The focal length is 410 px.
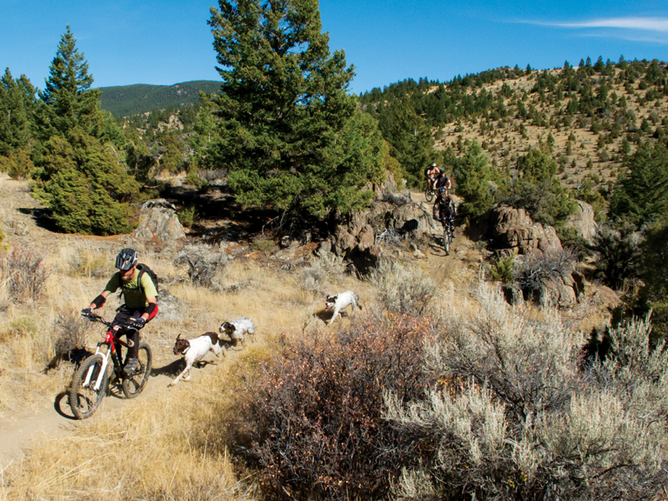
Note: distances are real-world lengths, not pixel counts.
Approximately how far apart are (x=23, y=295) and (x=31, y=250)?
1302mm

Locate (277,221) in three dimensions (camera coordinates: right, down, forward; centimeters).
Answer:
(-265, -137, 1915)

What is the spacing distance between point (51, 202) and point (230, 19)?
10241 millimetres

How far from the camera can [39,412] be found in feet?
15.1

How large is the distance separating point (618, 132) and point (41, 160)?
63.0 m

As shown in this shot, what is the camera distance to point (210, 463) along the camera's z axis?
3.87 metres

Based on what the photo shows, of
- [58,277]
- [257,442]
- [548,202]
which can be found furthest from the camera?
[548,202]

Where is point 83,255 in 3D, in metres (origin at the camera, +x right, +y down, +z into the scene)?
(-6.92, 0.13, 11.21)

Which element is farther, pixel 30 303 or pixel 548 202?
pixel 548 202

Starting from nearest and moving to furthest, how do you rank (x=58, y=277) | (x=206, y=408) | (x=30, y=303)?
1. (x=206, y=408)
2. (x=30, y=303)
3. (x=58, y=277)

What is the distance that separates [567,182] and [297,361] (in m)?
45.8

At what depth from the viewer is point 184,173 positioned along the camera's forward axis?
30.2 metres

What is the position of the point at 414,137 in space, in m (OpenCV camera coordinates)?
(6.47, -9.07, 32.84)

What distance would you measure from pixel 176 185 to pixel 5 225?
37.7 ft

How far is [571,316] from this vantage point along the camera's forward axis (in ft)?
36.4

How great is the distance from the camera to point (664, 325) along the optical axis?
6.88 m

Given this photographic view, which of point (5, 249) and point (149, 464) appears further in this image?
point (5, 249)

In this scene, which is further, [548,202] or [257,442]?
[548,202]

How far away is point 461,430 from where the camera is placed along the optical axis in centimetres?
287

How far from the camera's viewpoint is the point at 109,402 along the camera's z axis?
5.07 m

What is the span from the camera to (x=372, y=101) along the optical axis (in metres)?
76.4

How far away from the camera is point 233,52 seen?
16.7m

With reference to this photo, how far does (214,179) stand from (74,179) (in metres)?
11.9
